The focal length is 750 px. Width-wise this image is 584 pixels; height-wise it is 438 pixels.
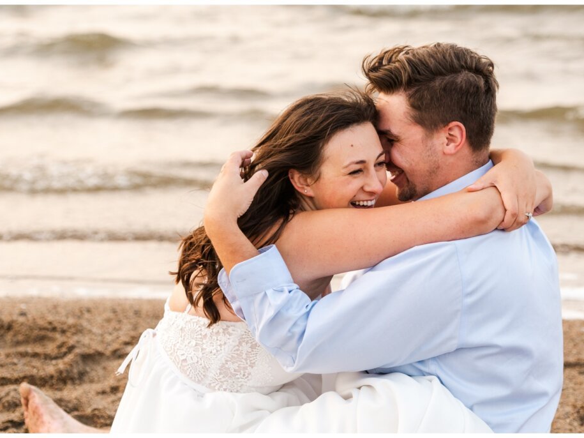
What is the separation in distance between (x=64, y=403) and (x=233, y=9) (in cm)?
1275

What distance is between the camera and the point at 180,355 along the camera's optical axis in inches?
116

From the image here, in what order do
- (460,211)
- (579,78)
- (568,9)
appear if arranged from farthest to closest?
(568,9) → (579,78) → (460,211)

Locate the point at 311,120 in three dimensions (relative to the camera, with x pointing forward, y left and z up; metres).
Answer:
(2.81, -0.07, 0.37)

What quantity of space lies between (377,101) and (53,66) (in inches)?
451

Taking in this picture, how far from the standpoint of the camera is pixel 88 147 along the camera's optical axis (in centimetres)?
980

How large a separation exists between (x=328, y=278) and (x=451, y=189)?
1.92 feet

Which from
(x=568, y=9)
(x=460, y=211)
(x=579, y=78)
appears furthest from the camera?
(x=568, y=9)

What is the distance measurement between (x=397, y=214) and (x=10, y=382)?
9.30 ft

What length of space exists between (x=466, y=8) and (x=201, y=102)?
6455 millimetres

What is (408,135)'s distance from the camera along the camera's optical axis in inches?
115

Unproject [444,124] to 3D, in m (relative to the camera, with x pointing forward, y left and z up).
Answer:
(2.89, -0.59, 0.36)

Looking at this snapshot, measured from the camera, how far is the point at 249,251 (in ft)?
8.48

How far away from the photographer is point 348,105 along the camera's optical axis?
110 inches

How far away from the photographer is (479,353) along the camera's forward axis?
252 centimetres

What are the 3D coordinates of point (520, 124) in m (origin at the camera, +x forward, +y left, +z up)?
(10.78, -3.29, 1.36)

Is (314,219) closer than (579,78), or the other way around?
(314,219)

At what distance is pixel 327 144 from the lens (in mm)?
2791

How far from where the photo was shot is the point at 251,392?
9.24 ft

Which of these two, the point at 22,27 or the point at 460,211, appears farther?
the point at 22,27

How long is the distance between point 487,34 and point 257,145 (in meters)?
12.1

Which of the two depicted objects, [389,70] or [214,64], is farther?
[214,64]

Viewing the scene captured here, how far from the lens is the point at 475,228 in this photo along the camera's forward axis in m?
2.53
